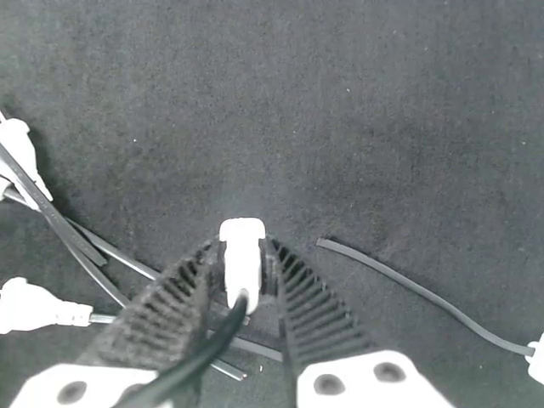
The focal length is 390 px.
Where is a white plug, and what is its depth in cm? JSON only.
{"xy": [242, 259], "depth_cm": 12.1}
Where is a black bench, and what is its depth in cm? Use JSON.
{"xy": [357, 111], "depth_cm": 19.3}
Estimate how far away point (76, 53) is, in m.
0.18
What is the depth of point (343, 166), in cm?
19.3
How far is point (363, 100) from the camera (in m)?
0.19
